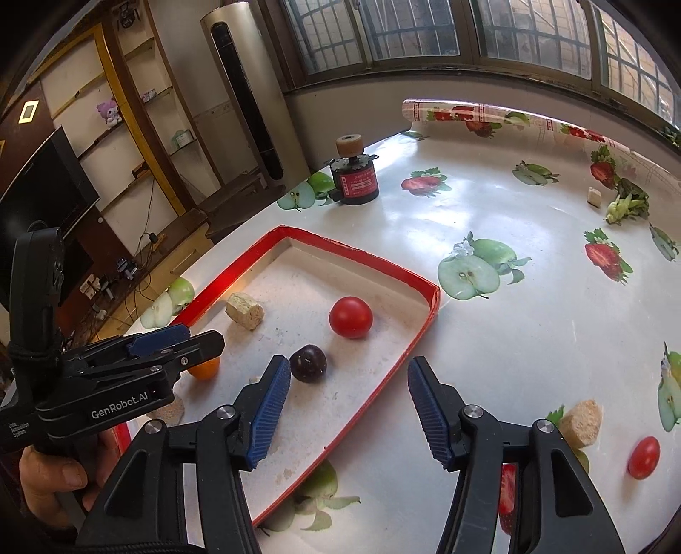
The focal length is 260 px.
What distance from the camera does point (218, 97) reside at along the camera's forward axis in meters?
1.39

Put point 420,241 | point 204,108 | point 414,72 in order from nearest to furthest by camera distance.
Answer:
point 420,241
point 414,72
point 204,108

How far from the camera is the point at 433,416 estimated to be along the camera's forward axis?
8.2 cm

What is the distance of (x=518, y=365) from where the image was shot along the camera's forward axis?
0.520ft

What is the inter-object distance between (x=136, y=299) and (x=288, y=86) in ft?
6.05

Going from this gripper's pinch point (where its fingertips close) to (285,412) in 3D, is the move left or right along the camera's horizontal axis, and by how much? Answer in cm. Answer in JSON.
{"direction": "left", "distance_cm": 4.8}

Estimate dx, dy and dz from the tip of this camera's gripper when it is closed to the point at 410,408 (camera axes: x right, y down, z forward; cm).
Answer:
(4.2, 4.2, 3.4)

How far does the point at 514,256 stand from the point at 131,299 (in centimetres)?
183.8

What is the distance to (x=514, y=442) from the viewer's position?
6.2cm

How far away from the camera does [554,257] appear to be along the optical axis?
206 millimetres

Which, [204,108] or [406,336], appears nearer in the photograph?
[406,336]

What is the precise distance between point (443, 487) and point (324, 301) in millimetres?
181

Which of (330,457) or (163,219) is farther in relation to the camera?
(163,219)

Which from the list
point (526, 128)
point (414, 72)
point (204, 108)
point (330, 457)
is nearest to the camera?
point (330, 457)

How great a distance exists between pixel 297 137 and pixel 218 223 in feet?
3.40

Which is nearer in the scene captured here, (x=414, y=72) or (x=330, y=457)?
(x=330, y=457)

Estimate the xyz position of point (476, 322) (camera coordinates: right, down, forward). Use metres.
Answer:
(0.103, 0.023, 0.191)

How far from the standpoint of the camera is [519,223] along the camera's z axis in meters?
0.25

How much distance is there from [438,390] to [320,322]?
0.482ft

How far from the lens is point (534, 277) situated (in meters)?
0.20

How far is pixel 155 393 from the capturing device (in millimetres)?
92

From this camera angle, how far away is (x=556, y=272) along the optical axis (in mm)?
195

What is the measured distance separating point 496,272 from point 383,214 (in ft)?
0.51

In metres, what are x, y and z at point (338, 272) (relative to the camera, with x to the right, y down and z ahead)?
(-0.009, -0.021, 0.259)

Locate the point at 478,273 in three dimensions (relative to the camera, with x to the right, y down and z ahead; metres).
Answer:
(0.121, -0.019, 0.220)

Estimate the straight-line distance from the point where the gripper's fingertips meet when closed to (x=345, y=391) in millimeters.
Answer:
62

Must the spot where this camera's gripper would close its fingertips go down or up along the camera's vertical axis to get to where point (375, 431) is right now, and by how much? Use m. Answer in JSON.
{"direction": "down", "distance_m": 0.057}
